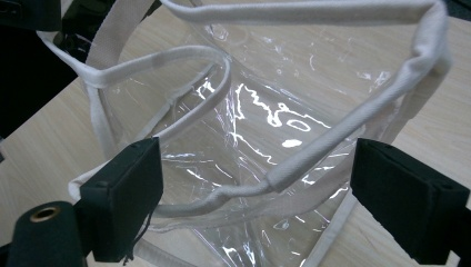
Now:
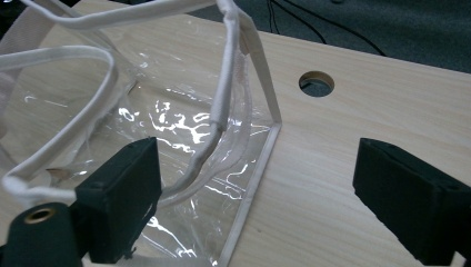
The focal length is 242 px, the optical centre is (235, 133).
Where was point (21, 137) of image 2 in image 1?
[163, 108]
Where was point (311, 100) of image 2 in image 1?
out of view
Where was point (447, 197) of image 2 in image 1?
on the gripper
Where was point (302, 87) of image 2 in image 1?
out of view
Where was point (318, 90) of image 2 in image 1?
out of view
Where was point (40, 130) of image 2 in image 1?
[182, 104]
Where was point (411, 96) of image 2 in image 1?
out of view
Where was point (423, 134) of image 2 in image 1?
out of view
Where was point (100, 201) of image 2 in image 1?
on the gripper
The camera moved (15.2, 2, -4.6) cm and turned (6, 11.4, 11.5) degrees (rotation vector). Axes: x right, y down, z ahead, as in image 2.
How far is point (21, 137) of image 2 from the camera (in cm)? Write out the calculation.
Match in image 1: (163, 108)
Lens distortion: small
With the camera's turn undone = (163, 108) rotated by (-6, -11.4, -11.5) degrees = (106, 153)
Parallax in x = 106 − 21 = 85 px
Pixels from centre = 106 − 235 = -129 px
Depth = (focal length × move right − pixels from centre × move ahead) ÷ parallax = (242 × 15.2 − (-129) × (-4.6)) ÷ 85 = (3678.4 − 593.4) ÷ 85 = 3085 ÷ 85 = 36.3 cm
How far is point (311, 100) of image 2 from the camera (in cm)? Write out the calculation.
Match in image 1: out of view, so can't triangulate
Estimated depth ≈ 33.1 cm
